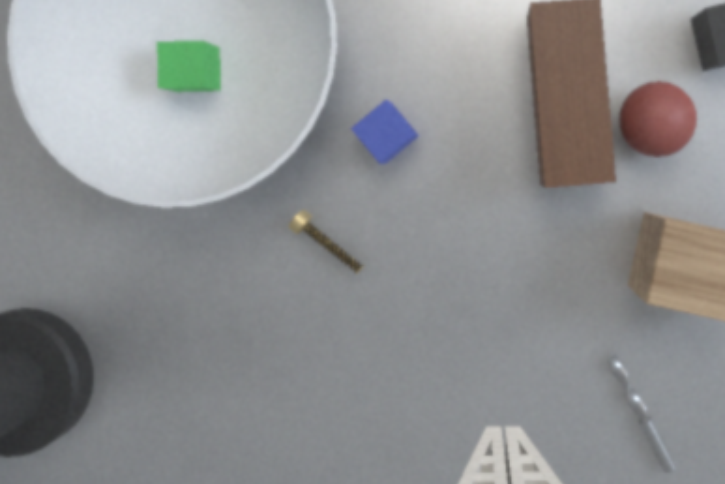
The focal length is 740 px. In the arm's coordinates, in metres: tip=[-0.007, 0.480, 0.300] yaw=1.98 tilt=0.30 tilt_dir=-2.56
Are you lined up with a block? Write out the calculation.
Block: at (384, 132)
Going straight down, the gripper lands at: (496, 259)
Error right in the picture: about -0.067 m
Error up in the picture: about 0.080 m
Picture right, in the arm's axes = (cos(yaw), sin(yaw)) = (cos(1.98), sin(1.98)) = (-0.398, 0.917)
Picture up, in the arm's axes = (-sin(yaw), cos(yaw)) = (-0.917, -0.398)
Move = error right * picture right + error up * picture up = -0.067 * (-0.398, 0.917) + 0.080 * (-0.917, -0.398) = (-0.047, -0.093) m
New position = tip + move = (-0.007, 0.480) + (-0.047, -0.093) = (-0.054, 0.387) m
Distance to move = sqrt((-0.047)^2 + (-0.093)^2) = 0.104 m
Lined up (within 0.02 m)? 0.104 >= 0.02, so no
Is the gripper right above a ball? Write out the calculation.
Ball: at (658, 119)
Going straight down, the gripper lands at: (496, 259)
Error right in the picture: about 0.093 m
Error up in the picture: about 0.086 m
Picture right, in the arm's axes = (cos(yaw), sin(yaw)) = (cos(1.98), sin(1.98)) = (-0.398, 0.917)
Picture up, in the arm's axes = (-sin(yaw), cos(yaw)) = (-0.917, -0.398)
Move = error right * picture right + error up * picture up = 0.093 * (-0.398, 0.917) + 0.086 * (-0.917, -0.398) = (-0.116, 0.051) m
New position = tip + move = (-0.007, 0.480) + (-0.116, 0.051) = (-0.123, 0.531) m
Distance to move = sqrt((-0.116)^2 + 0.051^2) = 0.127 m
Lined up (within 0.02 m)? 0.127 >= 0.02, so no
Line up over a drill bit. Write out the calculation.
Drill bit: at (641, 413)
Going straight down, the gripper lands at: (496, 259)
Error right in the picture: about 0.090 m
Error up in the picture: about -0.095 m
Picture right, in the arm's axes = (cos(yaw), sin(yaw)) = (cos(1.98), sin(1.98)) = (-0.398, 0.917)
Picture up, in the arm's axes = (-sin(yaw), cos(yaw)) = (-0.917, -0.398)
Move = error right * picture right + error up * picture up = 0.090 * (-0.398, 0.917) + (-0.095) * (-0.917, -0.398) = (0.051, 0.120) m
New position = tip + move = (-0.007, 0.480) + (0.051, 0.120) = (0.044, 0.600) m
Distance to move = sqrt(0.051^2 + 0.120^2) = 0.130 m
Lined up before the move (within 0.02 m)? 0.130 >= 0.02, so no
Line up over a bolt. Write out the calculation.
Bolt: at (323, 241)
Going straight down, the gripper lands at: (496, 259)
Error right in the picture: about -0.109 m
Error up in the picture: about 0.012 m
Picture right, in the arm's axes = (cos(yaw), sin(yaw)) = (cos(1.98), sin(1.98)) = (-0.398, 0.917)
Picture up, in the arm's axes = (-sin(yaw), cos(yaw)) = (-0.917, -0.398)
Move = error right * picture right + error up * picture up = -0.109 * (-0.398, 0.917) + 0.012 * (-0.917, -0.398) = (0.032, -0.105) m
New position = tip + move = (-0.007, 0.480) + (0.032, -0.105) = (0.025, 0.375) m
Distance to move = sqrt(0.032^2 + (-0.105)^2) = 0.110 m
Lined up before the move (within 0.02 m)? 0.110 >= 0.02, so no
